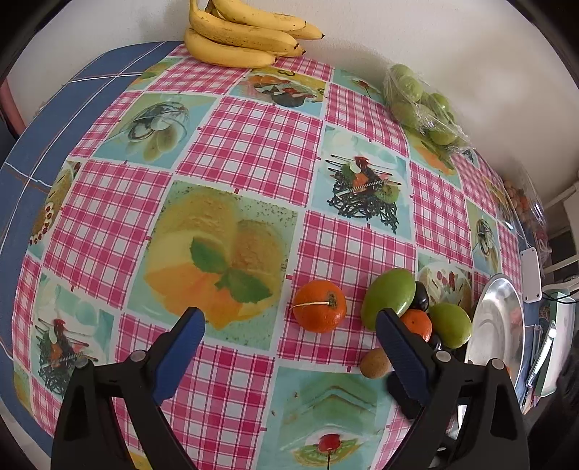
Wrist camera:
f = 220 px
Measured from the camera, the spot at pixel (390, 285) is 15.6 centimeters away.
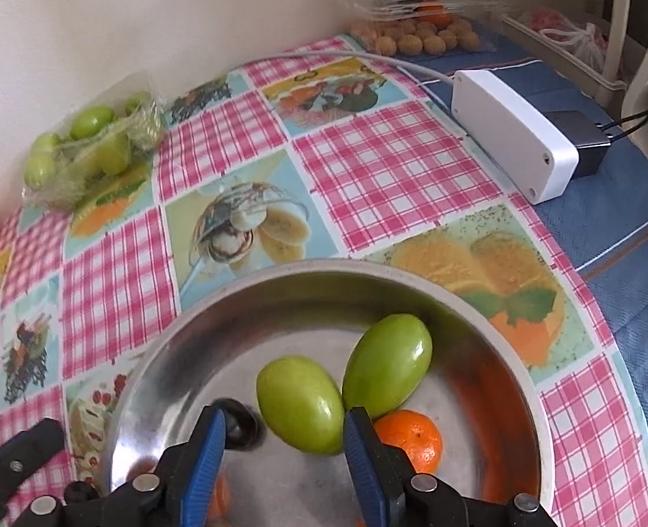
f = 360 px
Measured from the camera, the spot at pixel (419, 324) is 16.5 centimeters away.
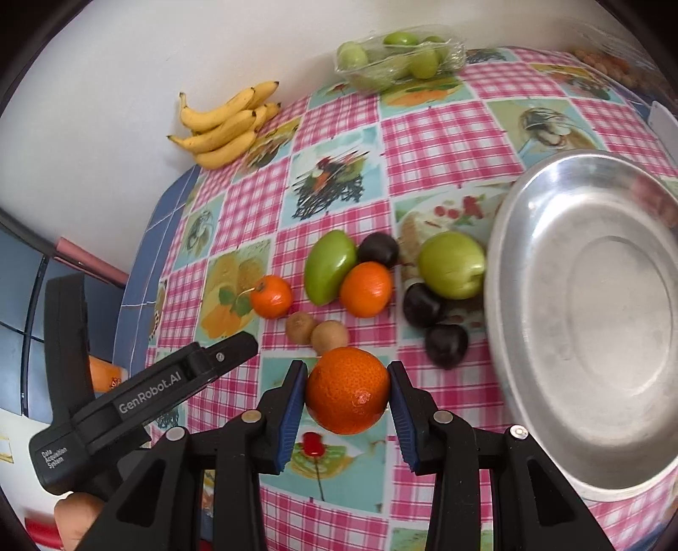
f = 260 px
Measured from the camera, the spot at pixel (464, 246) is 13.3 centimeters away.
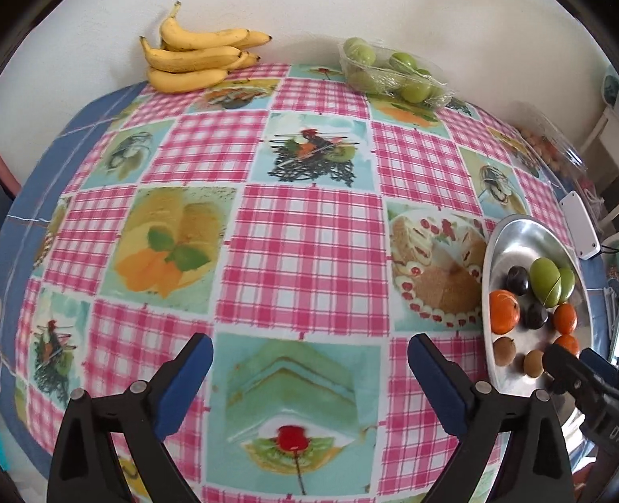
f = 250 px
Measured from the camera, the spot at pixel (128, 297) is 15.9 centimeters away.
